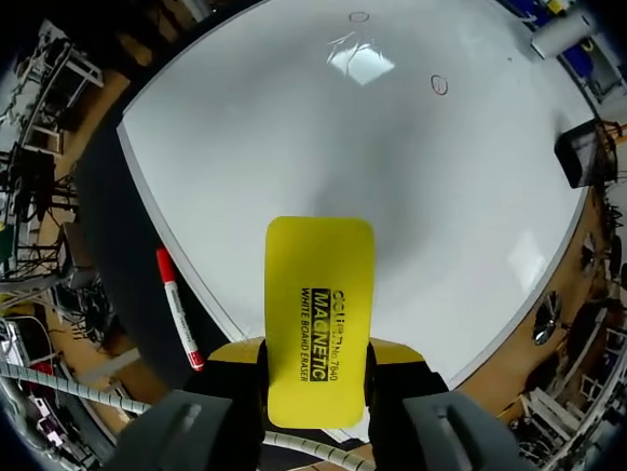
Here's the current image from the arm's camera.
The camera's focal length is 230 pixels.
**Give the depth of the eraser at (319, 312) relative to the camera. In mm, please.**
89

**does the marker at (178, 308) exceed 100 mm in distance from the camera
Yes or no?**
yes

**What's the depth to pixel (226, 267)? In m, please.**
0.204

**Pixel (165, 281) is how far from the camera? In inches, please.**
8.1

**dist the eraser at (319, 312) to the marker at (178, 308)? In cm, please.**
19.4

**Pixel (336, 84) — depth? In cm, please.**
19.9

